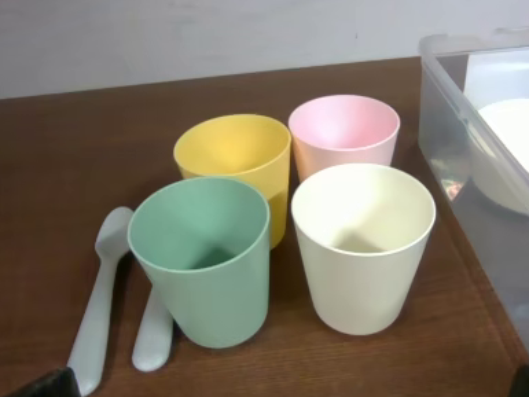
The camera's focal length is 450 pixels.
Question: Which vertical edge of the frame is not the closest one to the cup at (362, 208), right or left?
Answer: left

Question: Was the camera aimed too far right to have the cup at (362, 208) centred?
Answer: no

